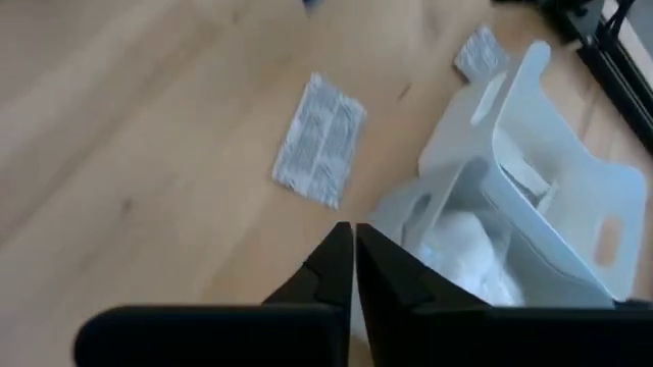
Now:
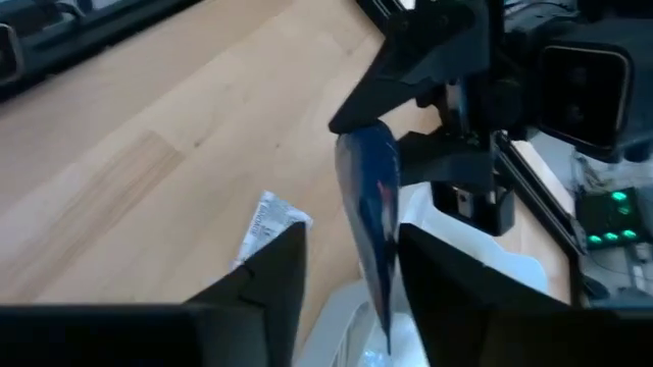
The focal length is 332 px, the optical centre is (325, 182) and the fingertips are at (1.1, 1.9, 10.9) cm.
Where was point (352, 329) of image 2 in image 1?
[408, 226]
